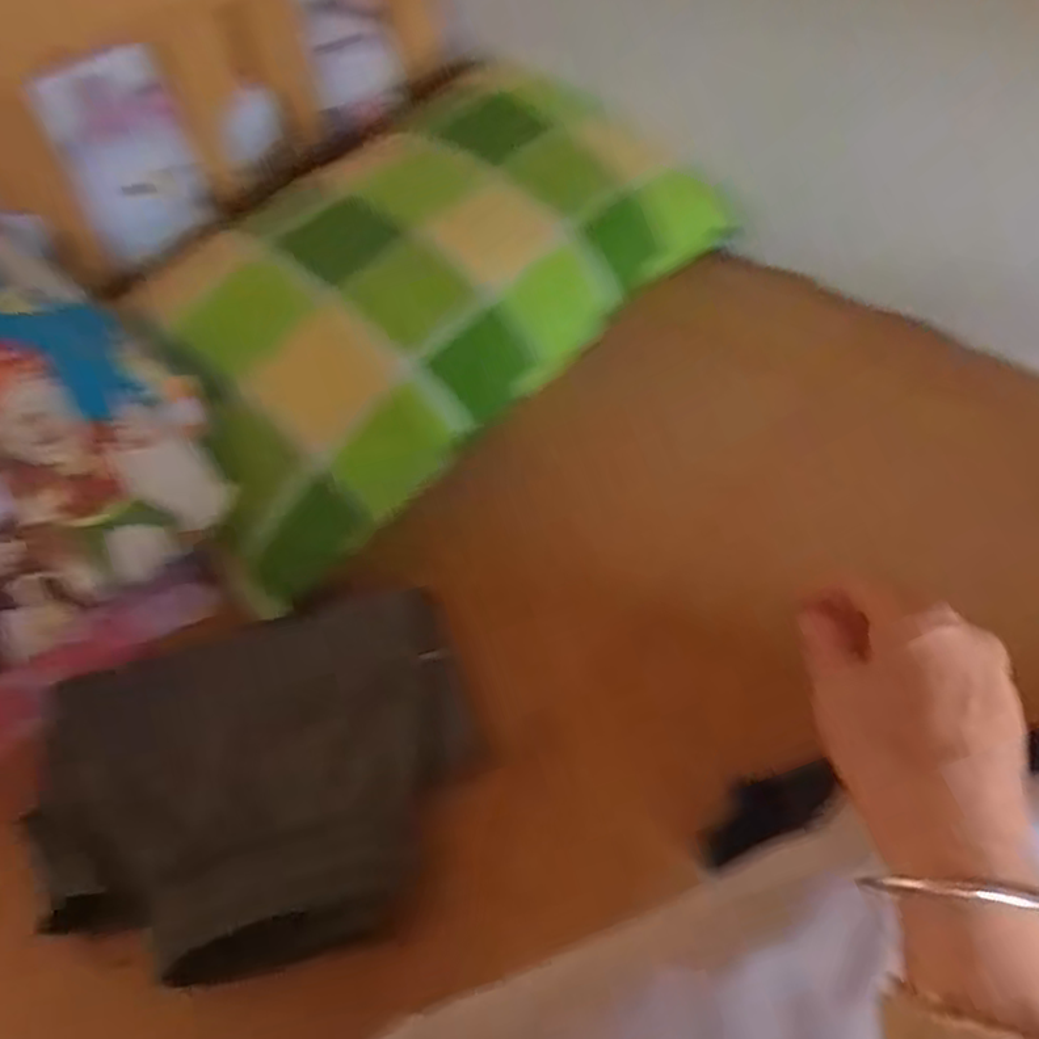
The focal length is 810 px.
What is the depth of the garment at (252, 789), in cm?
57.0
